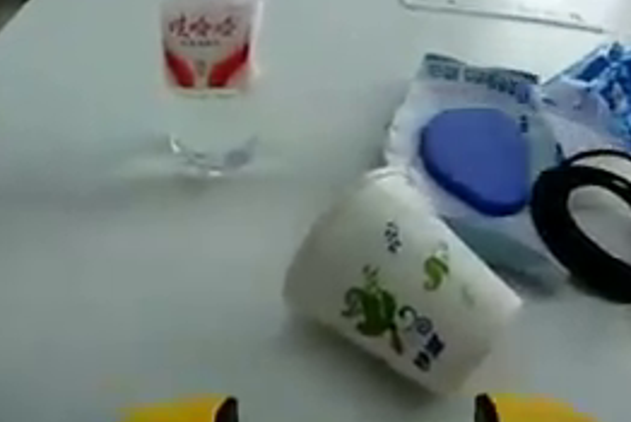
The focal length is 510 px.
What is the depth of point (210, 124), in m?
0.264
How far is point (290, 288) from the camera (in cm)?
20.3
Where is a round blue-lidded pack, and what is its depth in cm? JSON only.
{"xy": [473, 150], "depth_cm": 32.2}
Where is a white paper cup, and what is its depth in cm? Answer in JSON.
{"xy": [381, 271], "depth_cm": 18.6}
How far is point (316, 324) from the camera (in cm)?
22.5
